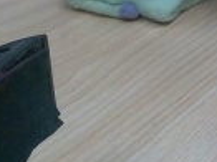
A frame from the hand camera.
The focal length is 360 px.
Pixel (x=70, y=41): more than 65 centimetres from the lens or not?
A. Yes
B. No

B. No

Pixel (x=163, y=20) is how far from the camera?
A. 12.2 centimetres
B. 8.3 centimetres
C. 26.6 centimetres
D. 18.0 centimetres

C. 26.6 centimetres

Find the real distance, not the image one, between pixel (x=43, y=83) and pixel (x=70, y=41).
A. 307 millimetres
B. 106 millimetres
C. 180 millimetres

C. 180 millimetres

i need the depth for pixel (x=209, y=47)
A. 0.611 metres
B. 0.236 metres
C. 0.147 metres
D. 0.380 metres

B. 0.236 metres

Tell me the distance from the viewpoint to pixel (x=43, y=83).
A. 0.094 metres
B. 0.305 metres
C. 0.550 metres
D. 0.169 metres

A. 0.094 metres

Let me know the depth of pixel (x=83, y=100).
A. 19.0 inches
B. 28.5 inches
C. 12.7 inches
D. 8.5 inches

D. 8.5 inches

